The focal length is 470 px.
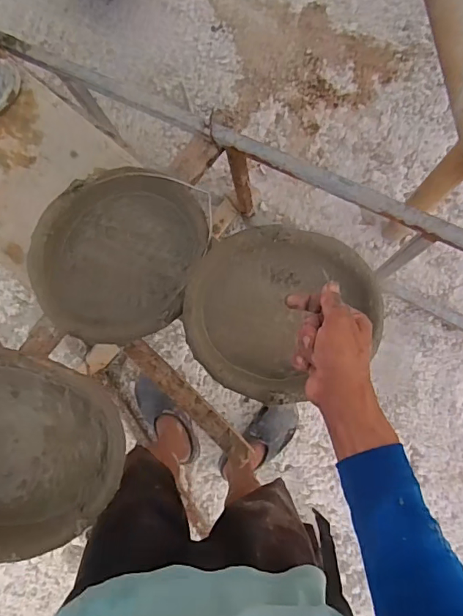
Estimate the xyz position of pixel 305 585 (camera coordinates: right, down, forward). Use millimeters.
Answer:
(77, 290, 494)

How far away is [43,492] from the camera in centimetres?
53.5

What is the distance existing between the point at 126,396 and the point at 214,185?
66.0 cm

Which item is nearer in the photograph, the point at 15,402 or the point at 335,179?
the point at 15,402

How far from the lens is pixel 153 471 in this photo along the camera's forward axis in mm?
802

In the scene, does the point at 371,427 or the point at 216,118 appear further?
the point at 216,118

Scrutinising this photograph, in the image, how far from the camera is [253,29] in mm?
1404

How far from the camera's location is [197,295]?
0.673 metres

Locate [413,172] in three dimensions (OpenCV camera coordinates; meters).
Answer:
(0.518, -0.387, 1.349)

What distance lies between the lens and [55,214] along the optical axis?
27.17 inches

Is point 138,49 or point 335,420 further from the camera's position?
point 138,49

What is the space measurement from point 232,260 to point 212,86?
936 millimetres

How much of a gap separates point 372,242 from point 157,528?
1000 mm

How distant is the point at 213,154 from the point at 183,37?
0.713m

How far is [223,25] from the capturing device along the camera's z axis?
4.630 ft

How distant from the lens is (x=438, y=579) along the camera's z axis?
358 mm

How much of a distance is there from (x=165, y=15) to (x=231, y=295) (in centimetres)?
114.5

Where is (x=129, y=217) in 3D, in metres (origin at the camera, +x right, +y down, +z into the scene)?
(-0.156, -0.138, 0.723)

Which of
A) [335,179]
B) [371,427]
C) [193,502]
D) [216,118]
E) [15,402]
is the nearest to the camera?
[371,427]

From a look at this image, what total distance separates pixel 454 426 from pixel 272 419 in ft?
1.643

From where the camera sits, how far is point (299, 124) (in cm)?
137.8

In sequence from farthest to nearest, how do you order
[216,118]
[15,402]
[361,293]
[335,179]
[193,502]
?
[193,502], [216,118], [335,179], [361,293], [15,402]

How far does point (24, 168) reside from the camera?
34.76 inches
